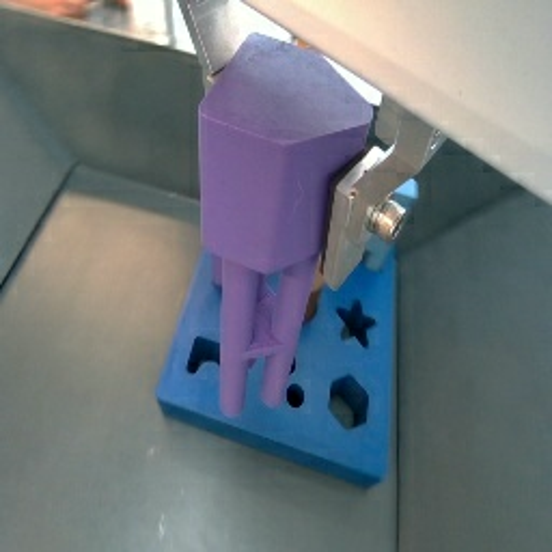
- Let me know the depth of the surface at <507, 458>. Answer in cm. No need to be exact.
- 30 centimetres
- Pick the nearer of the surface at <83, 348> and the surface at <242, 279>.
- The surface at <242, 279>
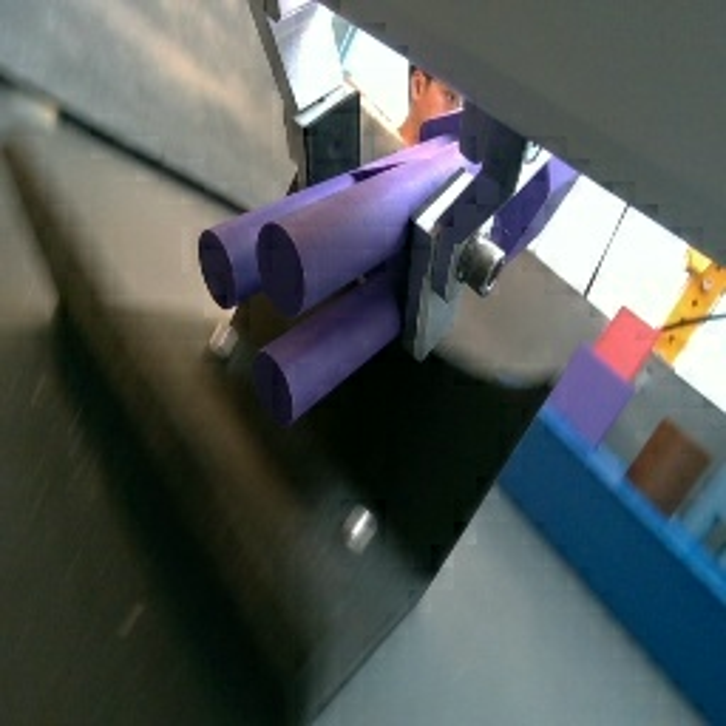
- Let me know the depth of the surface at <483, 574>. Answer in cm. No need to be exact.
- 20 centimetres
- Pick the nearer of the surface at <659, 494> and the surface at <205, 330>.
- The surface at <205, 330>
